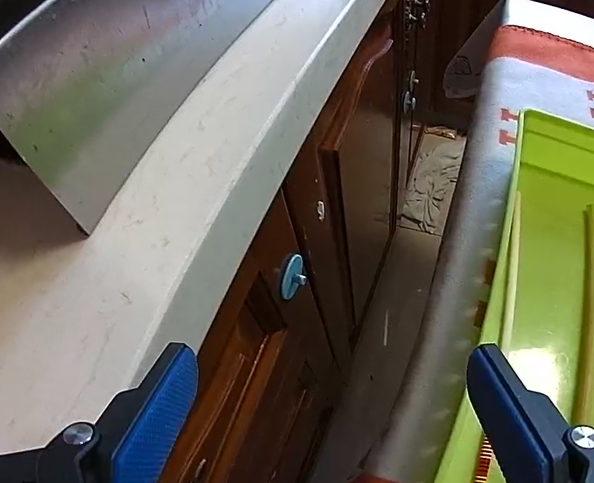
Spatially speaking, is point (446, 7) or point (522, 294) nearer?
point (522, 294)

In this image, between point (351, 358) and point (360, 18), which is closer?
point (360, 18)

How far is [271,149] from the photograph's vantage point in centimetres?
19.5

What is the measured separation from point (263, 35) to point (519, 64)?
259 millimetres

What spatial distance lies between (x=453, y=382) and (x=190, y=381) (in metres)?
0.15

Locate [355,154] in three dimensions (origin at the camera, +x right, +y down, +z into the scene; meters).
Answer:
(0.063, -0.094, 0.445)

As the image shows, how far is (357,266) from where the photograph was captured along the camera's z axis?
0.61 metres

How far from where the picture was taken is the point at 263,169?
193mm

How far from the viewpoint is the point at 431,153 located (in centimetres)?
107.2

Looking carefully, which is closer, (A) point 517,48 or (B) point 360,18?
(B) point 360,18

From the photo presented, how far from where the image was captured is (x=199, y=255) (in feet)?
0.53

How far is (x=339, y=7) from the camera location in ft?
0.81

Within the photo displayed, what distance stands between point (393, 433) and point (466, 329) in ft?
0.23

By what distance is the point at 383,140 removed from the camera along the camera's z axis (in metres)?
0.57

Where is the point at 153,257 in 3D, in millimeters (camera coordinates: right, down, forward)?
(-56, 6, 158)

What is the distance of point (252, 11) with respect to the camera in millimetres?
242

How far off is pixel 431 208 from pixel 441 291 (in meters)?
0.79

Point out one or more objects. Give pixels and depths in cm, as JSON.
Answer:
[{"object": "pale countertop", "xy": [166, 215], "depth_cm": 16.8}, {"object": "steel panel", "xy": [166, 37], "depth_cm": 18.0}]
